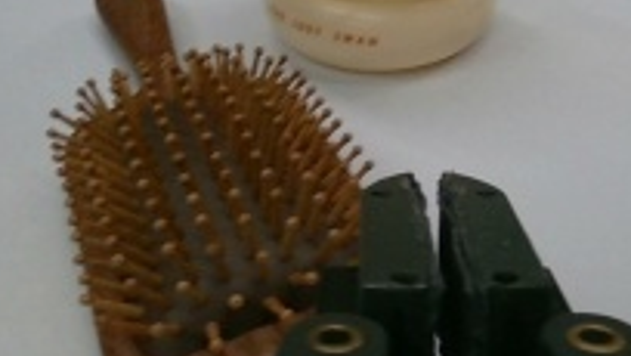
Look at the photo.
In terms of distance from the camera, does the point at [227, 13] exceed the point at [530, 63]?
yes
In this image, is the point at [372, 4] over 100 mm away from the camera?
yes
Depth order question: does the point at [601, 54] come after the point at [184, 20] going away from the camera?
no
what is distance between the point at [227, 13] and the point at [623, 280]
223 mm
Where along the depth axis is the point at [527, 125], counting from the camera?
247 mm
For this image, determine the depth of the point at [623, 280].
187 mm
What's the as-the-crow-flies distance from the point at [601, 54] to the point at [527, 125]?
66 mm
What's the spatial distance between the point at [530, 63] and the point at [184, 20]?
163 mm
